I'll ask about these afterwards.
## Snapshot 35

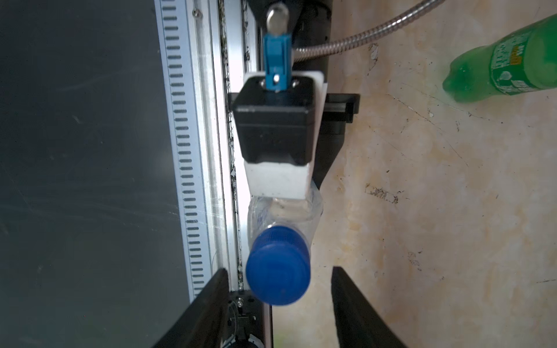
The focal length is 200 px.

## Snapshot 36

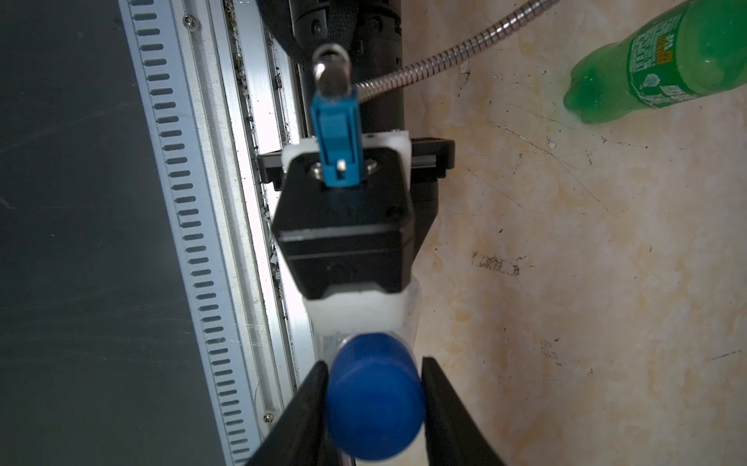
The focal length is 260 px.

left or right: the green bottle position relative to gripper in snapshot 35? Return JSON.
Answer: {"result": "right"}
